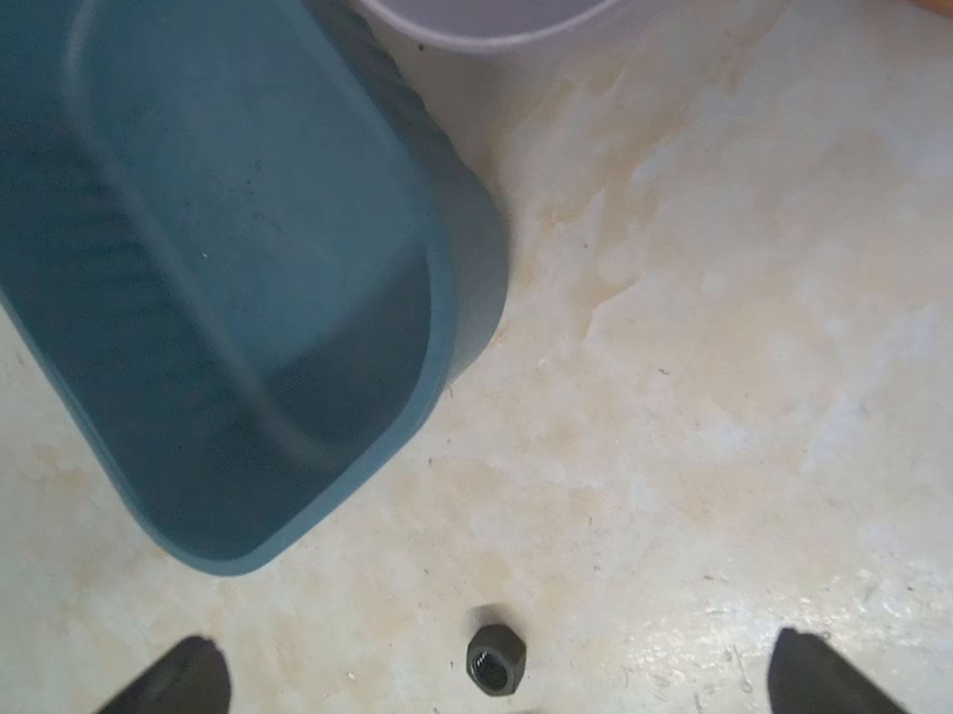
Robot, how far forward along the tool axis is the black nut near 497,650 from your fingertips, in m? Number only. 0.079
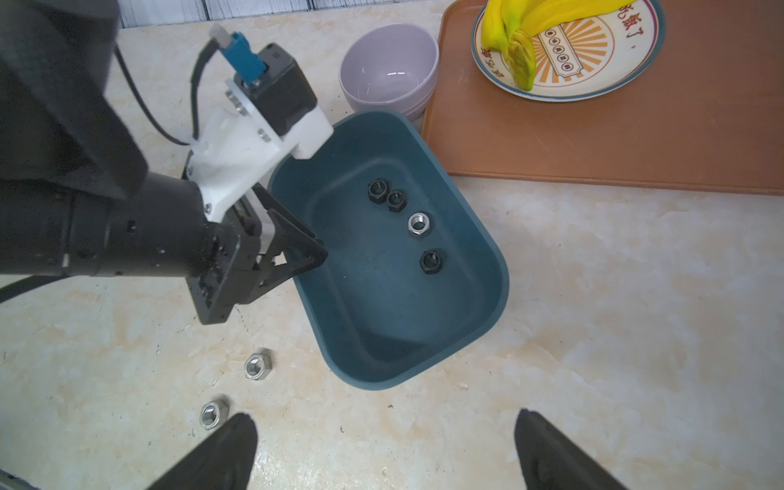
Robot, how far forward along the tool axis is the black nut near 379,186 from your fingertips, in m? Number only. 0.259
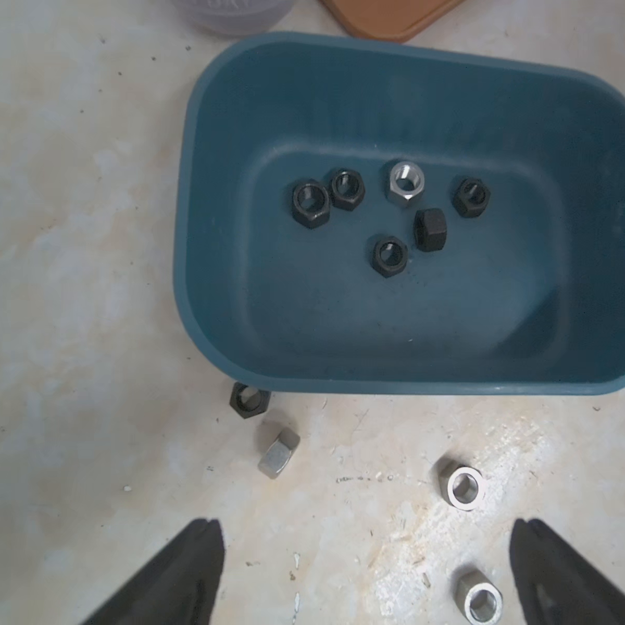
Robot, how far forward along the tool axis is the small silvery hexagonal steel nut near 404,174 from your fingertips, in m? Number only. 0.187
